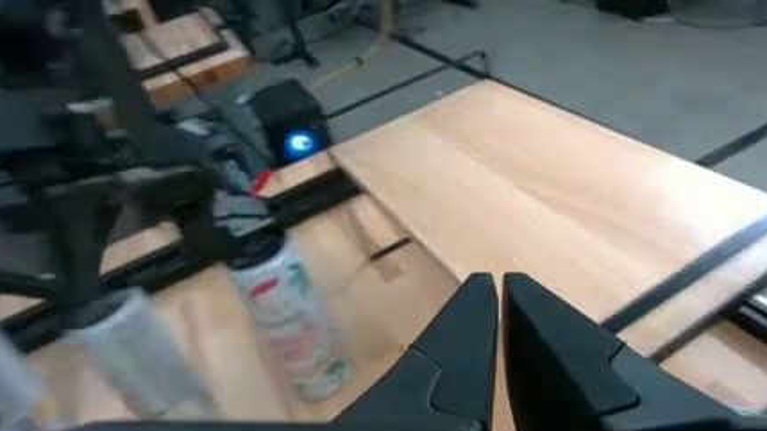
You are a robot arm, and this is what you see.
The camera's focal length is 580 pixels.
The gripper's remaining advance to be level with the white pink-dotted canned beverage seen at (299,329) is 271 mm.
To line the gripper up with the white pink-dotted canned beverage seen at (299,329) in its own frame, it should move 123 mm left and 181 mm down.
